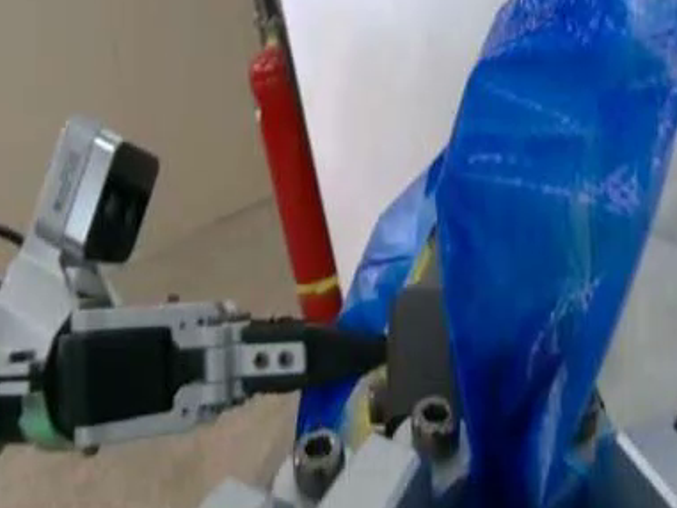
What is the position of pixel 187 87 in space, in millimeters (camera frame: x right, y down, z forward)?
(-544, -457, 2180)

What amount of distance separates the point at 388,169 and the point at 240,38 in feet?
5.23

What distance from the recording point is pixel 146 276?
6.417 ft

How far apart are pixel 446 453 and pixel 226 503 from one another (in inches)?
1.44

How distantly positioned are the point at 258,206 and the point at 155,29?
594 millimetres

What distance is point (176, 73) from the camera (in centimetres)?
215.9

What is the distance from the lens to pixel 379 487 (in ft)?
0.26

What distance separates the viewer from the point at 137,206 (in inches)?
10.76

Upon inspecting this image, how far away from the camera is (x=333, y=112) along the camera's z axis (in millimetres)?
895

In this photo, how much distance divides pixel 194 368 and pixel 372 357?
7.0 centimetres

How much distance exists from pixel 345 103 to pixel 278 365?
0.65 metres

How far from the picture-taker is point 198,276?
1760mm

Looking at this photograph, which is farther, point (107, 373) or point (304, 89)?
point (304, 89)

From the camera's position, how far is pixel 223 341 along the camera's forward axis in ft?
0.76

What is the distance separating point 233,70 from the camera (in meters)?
2.24

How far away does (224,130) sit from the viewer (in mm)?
2258

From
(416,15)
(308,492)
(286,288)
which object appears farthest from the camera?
(286,288)

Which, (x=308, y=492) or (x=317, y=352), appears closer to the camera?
(x=308, y=492)

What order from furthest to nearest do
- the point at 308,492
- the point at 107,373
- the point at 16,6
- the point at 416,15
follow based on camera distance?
the point at 16,6, the point at 416,15, the point at 107,373, the point at 308,492

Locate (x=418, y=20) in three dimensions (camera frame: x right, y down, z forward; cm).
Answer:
(9.3, -20.1, 65.3)

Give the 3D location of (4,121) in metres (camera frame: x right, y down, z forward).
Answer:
(-1.068, -0.320, 1.974)

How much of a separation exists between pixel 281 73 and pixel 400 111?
35.4cm

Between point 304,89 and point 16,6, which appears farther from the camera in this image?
point 16,6
